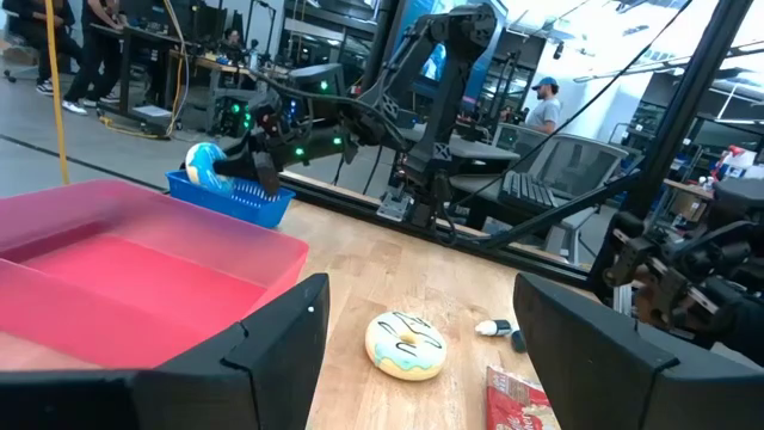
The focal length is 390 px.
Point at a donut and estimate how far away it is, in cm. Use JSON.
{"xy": [404, 341], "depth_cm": 37.5}
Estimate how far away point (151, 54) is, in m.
3.97
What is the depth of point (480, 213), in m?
1.02
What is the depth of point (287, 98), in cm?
51.6
